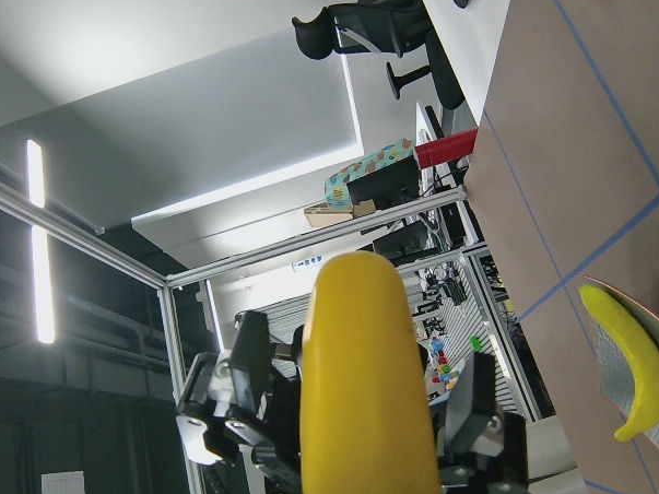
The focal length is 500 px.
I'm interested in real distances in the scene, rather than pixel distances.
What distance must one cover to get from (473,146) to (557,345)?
0.50 meters

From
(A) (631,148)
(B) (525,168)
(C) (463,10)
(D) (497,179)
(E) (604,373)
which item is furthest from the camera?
(C) (463,10)

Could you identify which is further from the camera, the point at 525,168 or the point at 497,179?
the point at 497,179

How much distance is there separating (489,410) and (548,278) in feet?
3.04

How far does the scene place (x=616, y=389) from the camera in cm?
70.8

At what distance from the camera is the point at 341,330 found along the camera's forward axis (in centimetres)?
14.7

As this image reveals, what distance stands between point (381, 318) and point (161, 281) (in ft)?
4.72

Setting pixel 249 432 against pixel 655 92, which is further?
pixel 655 92

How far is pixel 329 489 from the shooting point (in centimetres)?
12.7

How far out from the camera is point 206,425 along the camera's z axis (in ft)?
0.70

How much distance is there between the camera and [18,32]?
2.78 m

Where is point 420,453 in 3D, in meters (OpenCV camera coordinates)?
(0.024, 0.054, 0.131)

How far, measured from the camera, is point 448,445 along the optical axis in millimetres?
187

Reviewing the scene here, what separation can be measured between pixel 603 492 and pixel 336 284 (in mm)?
1194

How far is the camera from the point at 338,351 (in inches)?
5.64

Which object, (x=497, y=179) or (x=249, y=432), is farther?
(x=497, y=179)

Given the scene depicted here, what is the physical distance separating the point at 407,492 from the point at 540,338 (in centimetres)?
116.7

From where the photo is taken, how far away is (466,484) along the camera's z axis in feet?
0.63

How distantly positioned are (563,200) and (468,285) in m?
1.23

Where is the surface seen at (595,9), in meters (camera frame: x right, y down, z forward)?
(0.309, -0.276, 0.585)

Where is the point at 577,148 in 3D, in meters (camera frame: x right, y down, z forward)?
(0.358, -0.143, 0.728)

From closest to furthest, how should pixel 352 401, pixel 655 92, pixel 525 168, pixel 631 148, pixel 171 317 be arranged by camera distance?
1. pixel 352 401
2. pixel 655 92
3. pixel 631 148
4. pixel 525 168
5. pixel 171 317

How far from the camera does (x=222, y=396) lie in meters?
0.20
